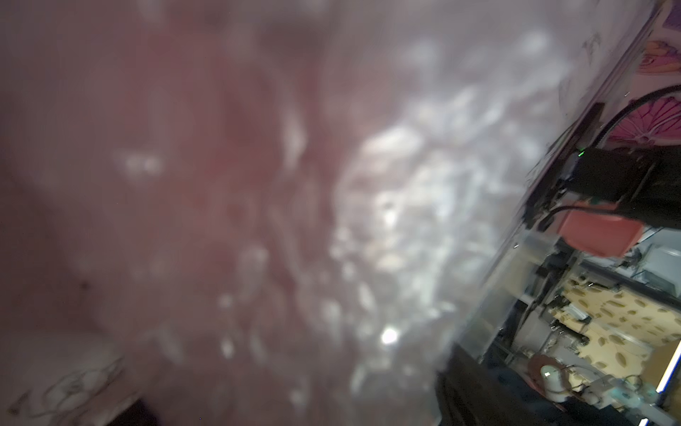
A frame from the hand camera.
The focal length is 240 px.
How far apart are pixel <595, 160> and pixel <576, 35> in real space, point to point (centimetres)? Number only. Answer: 22.4
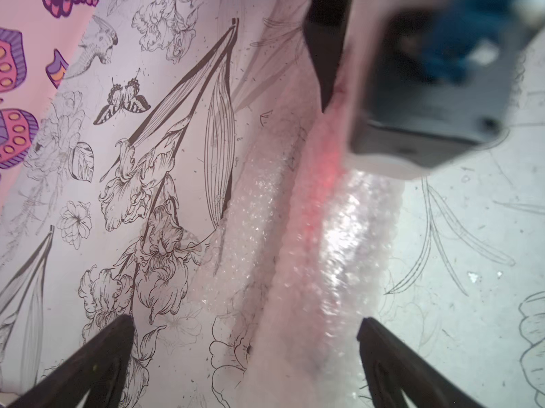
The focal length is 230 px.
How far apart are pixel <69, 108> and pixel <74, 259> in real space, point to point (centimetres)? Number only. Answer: 21.3
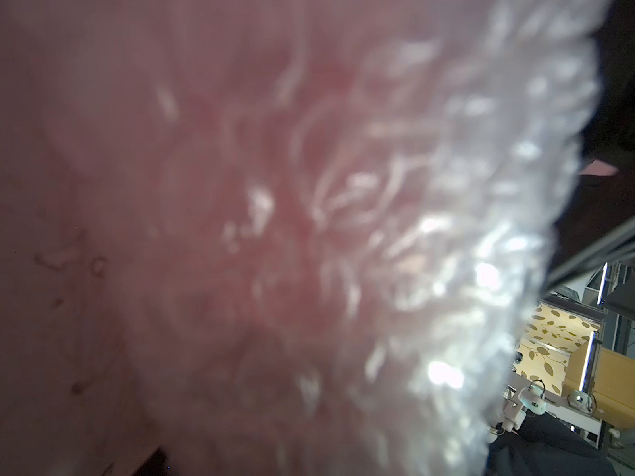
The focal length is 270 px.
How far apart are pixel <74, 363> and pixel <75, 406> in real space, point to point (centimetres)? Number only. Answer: 1.0
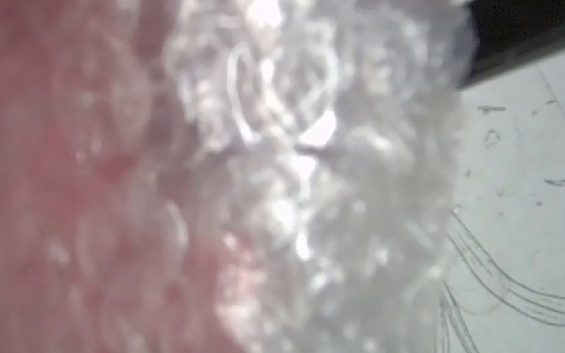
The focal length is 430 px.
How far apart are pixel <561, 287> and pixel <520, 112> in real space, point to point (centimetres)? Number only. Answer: 4.7
